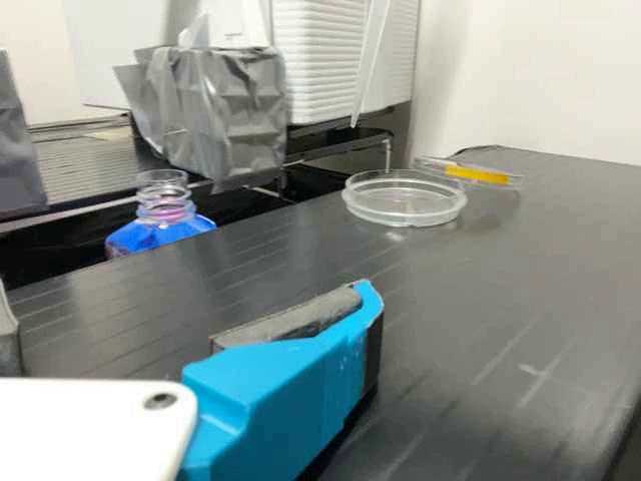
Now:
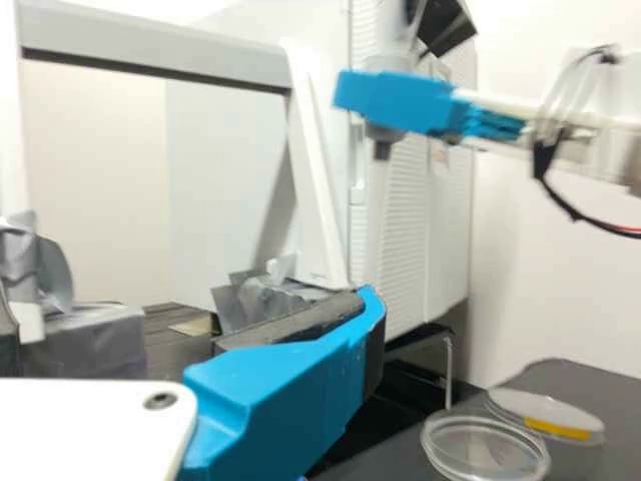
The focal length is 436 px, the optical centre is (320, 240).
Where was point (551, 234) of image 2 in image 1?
[502, 20]
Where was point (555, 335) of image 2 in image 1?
[492, 134]
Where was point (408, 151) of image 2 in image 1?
out of view
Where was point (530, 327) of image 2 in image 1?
[469, 128]
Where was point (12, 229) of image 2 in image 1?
out of view
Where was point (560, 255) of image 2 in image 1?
[509, 43]
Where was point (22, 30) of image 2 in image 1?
out of view
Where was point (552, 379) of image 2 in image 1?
[482, 158]
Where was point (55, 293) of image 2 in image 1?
out of view
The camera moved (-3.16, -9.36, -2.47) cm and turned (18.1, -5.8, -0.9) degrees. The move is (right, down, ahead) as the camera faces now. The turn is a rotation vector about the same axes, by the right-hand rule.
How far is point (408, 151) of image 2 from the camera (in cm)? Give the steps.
Match in image 1: out of view, so can't triangulate
Estimated depth ≈ 54.1 cm
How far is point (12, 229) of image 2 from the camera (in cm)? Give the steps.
Match in image 1: out of view, so can't triangulate
Estimated depth ≈ 31.3 cm
